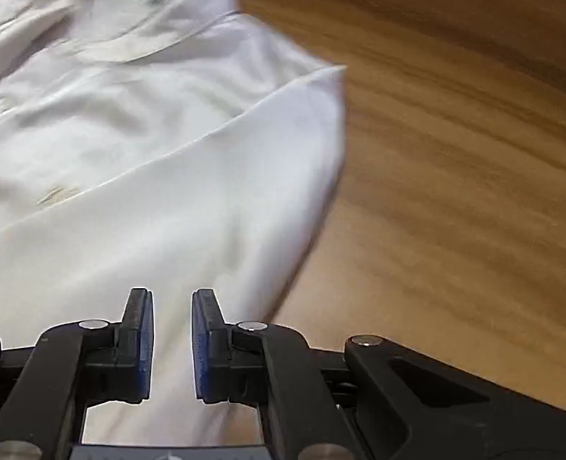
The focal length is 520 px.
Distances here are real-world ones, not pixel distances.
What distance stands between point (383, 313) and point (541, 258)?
92 millimetres

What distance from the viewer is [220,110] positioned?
11.37 inches

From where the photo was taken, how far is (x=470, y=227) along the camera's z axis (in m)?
0.265

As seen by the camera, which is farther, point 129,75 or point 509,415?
point 129,75

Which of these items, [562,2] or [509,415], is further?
[562,2]

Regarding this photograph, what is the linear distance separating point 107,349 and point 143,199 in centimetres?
17.0

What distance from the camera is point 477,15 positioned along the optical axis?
0.335 meters

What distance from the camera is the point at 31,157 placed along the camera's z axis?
0.897 ft

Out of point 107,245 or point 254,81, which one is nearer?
point 107,245

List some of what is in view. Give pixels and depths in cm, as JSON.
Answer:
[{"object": "wooden desk", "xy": [471, 125], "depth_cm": 30.3}, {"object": "white collared shirt", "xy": [79, 160], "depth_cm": 27.1}]

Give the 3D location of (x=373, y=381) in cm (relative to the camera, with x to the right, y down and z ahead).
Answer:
(1.5, 2.4, 8.1)

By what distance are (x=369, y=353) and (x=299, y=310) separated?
15.0 cm

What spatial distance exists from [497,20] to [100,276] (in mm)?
303

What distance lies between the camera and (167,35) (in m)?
0.326

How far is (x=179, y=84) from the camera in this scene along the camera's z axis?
30.1cm

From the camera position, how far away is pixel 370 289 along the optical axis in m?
0.246

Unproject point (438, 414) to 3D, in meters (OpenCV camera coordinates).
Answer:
(0.023, 0.026, 0.070)

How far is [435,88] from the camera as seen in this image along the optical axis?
0.319 meters
